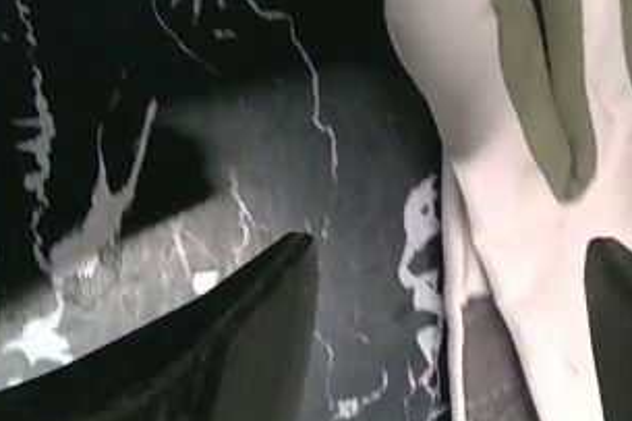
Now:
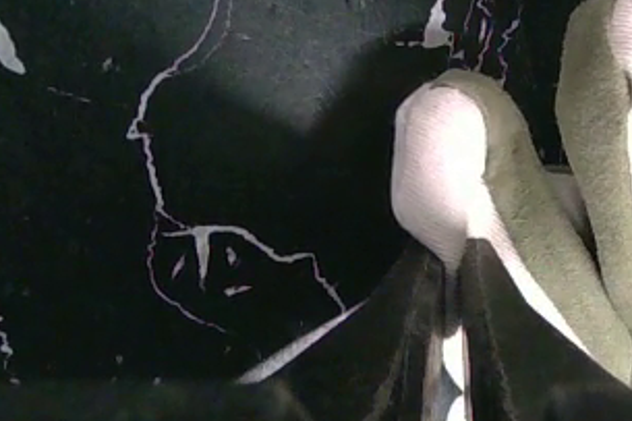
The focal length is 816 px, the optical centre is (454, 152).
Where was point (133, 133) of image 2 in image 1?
out of view
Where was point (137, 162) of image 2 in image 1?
out of view
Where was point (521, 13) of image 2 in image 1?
out of view
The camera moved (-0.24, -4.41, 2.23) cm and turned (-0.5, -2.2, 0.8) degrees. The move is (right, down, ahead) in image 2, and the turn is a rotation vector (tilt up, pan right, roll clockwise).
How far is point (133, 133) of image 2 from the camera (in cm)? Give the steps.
Same point in image 1: out of view, so can't triangulate
Depth by eye ≈ 11.0 cm
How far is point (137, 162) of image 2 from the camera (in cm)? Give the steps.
Same point in image 1: out of view, so can't triangulate
Depth by eye ≈ 11.2 cm
